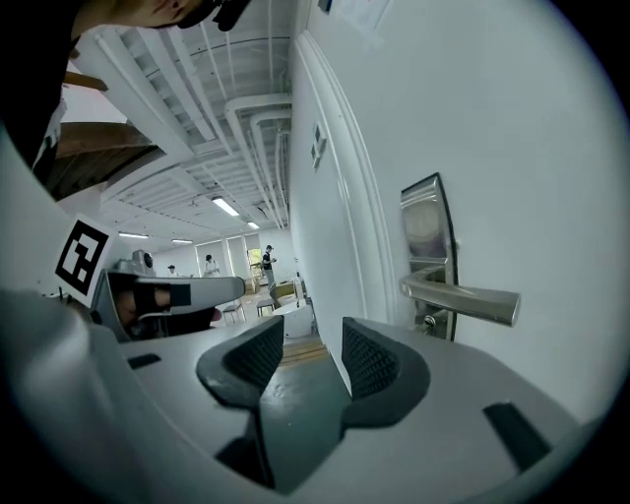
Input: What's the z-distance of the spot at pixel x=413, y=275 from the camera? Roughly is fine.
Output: 0.18 m
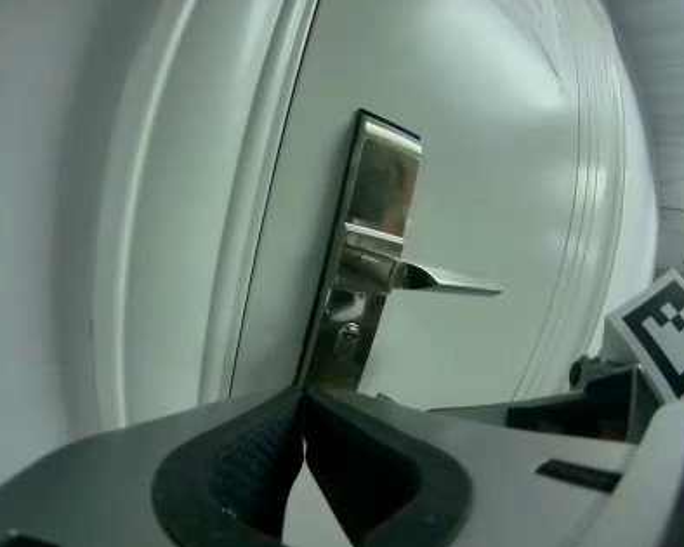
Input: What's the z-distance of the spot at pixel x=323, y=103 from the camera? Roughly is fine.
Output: 0.19 m
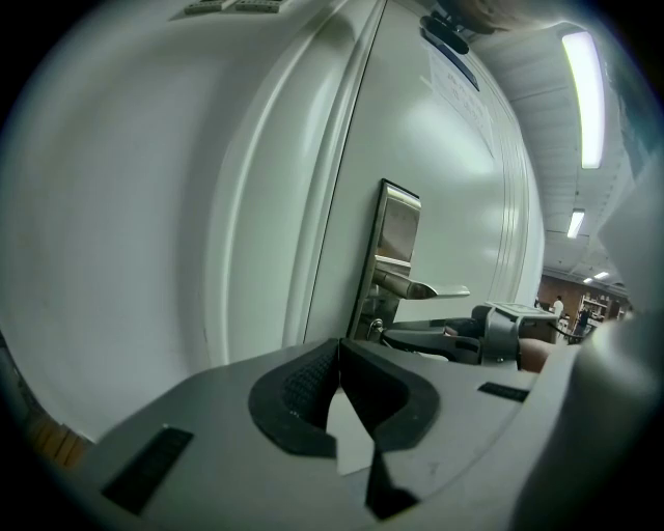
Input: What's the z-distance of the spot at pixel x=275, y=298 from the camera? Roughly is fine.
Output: 0.16 m
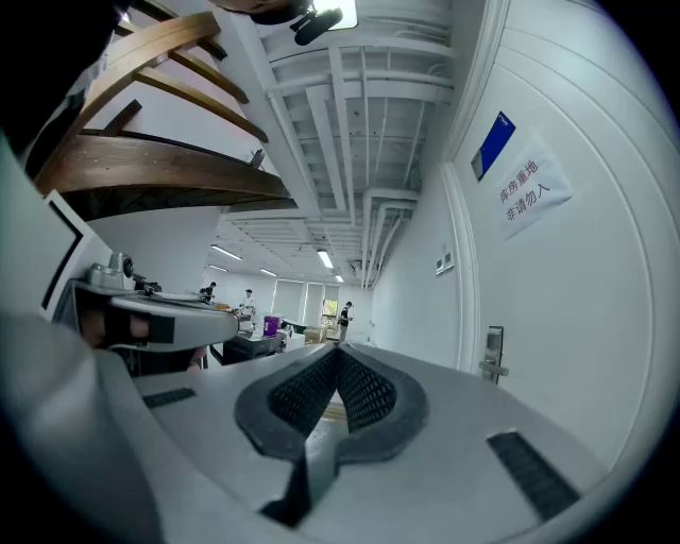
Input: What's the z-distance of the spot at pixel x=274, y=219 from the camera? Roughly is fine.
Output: 2.24 m
